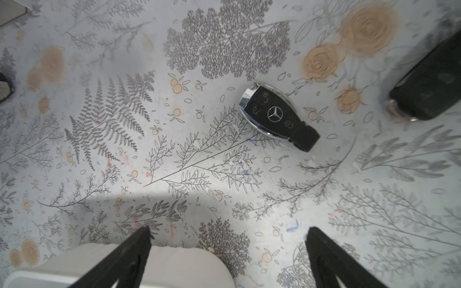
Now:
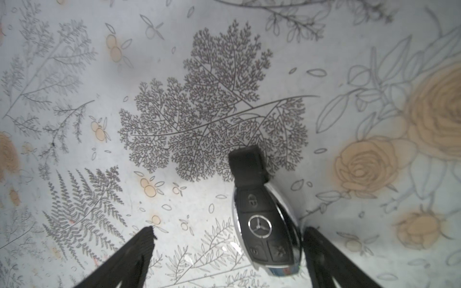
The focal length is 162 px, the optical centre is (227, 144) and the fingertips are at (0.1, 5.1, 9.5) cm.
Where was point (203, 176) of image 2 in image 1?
[220, 74]
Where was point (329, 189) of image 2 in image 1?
[300, 78]
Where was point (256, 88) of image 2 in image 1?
[263, 16]
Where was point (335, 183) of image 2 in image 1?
[304, 73]
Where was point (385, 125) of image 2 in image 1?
[330, 37]
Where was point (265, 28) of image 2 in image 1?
out of view
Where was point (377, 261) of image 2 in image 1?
[326, 125]
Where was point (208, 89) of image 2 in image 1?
[233, 15]
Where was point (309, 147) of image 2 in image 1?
[290, 51]
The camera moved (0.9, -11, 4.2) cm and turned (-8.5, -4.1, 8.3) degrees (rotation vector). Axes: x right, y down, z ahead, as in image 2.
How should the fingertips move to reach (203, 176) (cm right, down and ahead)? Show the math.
Match in image 1: (220, 74)
Lens distortion: small
With the camera's turn undone = (220, 74) rotated by (8.5, 4.1, -8.3) degrees = (219, 45)
Disparity in y = 45 - 176 = -131 px
Pixels from centre = 45 - 144 = -99 px
Depth = (focal length × move down - pixels from centre × move ahead) / disparity = (162 × (-11) - (-99) × 4.2) / (-131) = (-1782 - (-415.8)) / (-131) = -1366.2 / (-131) = 10.4 cm
Right of the camera ≈ -1.6 cm
Down from the camera ≈ 1.9 cm
Offset = (right, down, depth) - fingertips = (-1.6, 1.9, 10.4) - (0.1, 5.1, 9.5) = (-1.7, -3.2, 0.9) cm
Between the fingers? no
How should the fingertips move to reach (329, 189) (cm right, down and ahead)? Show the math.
Match in image 1: (300, 78)
Lens distortion: small
With the camera's turn undone = (300, 78) rotated by (8.5, 4.1, -8.3) degrees = (308, 33)
Disparity in y = 33 - 189 = -156 px
Pixels from centre = 33 - 144 = -111 px
Depth = (focal length × move down - pixels from centre × move ahead) / disparity = (162 × (-11) - (-111) × 4.2) / (-156) = (-1782 - (-466.2)) / (-156) = -1315.8 / (-156) = 8.4 cm
Right of the camera = (x - centre x) × depth / focal length = (329 - 227) × 8.4 / 162 = 5.3 cm
Down from the camera = (y - centre y) × depth / focal length = (189 - 144) × 8.4 / 162 = 2.3 cm
Offset = (right, down, depth) - fingertips = (5.3, 2.3, 8.4) - (0.1, 5.1, 9.5) = (5.2, -2.8, -1.1) cm
Between the fingers? no
